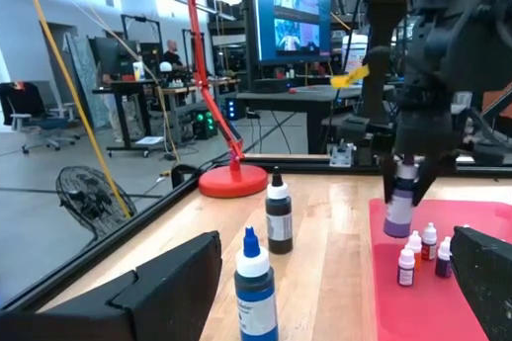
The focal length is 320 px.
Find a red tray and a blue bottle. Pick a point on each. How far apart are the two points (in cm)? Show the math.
Red tray: at (427, 325), depth: about 32.0 cm
Blue bottle: at (254, 277), depth: about 26.5 cm
Difference across the image: about 17.8 cm
Depth difference = 32.0 - 26.5 = 5.5 cm
Total distance = sqrt(difference across the image^2 + depth difference^2) = sqrt(17.8^2 + 5.5^2) = 18.6 cm
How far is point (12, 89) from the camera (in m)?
3.76
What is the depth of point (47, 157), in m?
3.74
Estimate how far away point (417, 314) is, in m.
0.33
